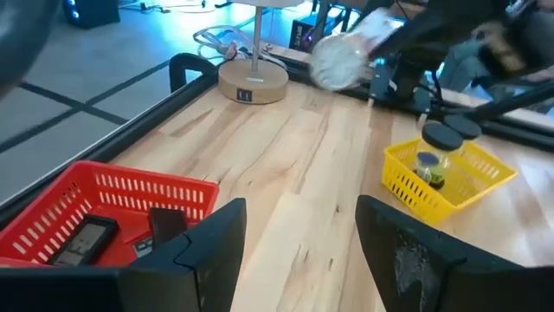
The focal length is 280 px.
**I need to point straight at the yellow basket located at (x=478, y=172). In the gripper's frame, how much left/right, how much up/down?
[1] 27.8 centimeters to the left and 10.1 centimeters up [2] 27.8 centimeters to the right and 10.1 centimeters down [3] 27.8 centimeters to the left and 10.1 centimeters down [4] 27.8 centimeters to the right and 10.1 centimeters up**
2

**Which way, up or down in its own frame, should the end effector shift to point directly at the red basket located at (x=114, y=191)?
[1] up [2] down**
2

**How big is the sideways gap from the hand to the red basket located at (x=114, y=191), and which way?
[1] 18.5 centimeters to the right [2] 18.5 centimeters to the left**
2

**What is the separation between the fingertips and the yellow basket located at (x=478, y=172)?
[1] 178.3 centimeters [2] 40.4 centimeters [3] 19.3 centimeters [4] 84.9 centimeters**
2

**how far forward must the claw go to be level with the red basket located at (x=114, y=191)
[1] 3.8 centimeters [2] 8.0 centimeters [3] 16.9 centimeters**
3

